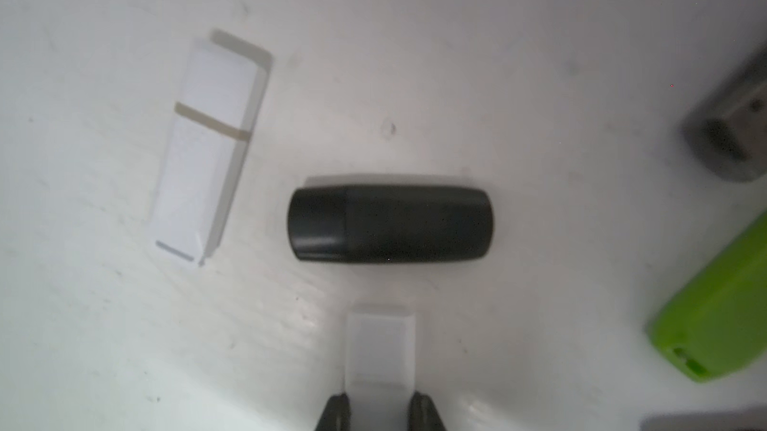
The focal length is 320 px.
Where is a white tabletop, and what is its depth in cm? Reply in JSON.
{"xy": [60, 342], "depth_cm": 9.9}
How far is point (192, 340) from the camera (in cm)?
9.5
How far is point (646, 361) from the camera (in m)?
0.09
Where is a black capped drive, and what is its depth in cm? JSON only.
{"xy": [388, 216], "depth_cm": 8.0}
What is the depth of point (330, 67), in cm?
7.8
